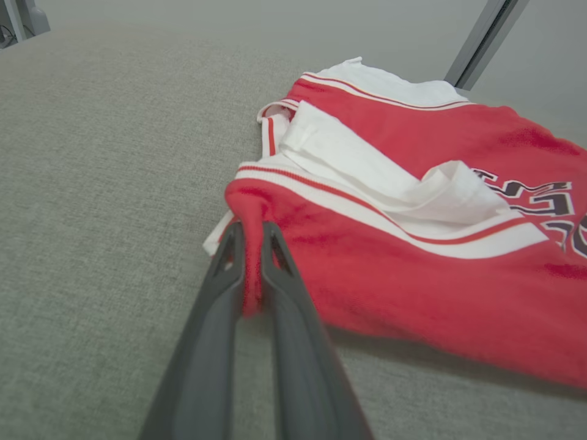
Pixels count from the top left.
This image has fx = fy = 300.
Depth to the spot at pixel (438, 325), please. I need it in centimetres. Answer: The spot at pixel (438, 325) sits about 12.0 centimeters away.
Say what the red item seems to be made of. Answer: It seems to be made of a soft, thin fabric.
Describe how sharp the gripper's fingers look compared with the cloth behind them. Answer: The gripper's fingers look blurry, while the cloth behind them is sharper.
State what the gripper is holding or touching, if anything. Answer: The gripper is pinching an edge of the red and white garment.
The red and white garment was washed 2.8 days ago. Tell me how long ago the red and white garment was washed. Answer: 2.8 days ago
